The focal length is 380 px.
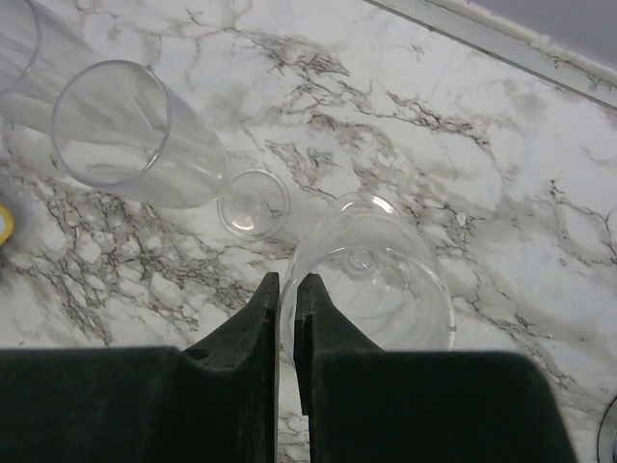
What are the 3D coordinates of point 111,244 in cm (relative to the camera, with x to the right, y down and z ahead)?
(-19.7, 1.1, 37.4)

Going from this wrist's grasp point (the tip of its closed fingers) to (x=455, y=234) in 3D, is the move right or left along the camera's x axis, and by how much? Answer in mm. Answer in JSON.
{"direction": "right", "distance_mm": 134}

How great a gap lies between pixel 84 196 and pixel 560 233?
449 mm

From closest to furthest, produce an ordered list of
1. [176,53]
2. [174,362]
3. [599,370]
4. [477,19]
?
[174,362] < [599,370] < [477,19] < [176,53]

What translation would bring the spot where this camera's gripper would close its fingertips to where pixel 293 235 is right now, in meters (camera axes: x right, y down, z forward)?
(-0.009, -0.016, 0.202)

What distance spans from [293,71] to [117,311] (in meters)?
0.288

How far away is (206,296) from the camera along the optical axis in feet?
1.171

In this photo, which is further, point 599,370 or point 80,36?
point 80,36

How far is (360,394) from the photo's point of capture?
0.032 m

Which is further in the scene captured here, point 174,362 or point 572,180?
point 572,180

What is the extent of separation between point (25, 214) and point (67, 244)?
6.0 centimetres

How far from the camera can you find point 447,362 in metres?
0.034

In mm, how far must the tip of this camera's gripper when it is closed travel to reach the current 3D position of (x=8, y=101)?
149

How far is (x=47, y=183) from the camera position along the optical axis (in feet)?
1.276

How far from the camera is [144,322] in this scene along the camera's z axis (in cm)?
36.3

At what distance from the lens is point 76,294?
37.4cm

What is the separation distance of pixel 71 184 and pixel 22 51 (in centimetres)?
25.6

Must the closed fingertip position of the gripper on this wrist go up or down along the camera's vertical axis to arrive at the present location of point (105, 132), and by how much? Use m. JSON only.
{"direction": "up", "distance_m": 0.063}

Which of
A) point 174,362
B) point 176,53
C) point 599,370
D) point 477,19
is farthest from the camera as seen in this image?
point 176,53

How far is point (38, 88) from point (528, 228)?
35.3cm

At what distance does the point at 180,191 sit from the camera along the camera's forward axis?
18.9 centimetres

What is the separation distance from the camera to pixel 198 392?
0.118 feet

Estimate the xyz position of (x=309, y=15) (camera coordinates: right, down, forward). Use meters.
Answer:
(0.000, -0.212, 0.368)

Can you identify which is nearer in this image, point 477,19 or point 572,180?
point 572,180

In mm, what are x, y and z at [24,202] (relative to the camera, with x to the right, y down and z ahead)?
(-298, -33, 391)

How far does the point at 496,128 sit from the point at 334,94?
150mm

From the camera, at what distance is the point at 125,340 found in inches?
14.33
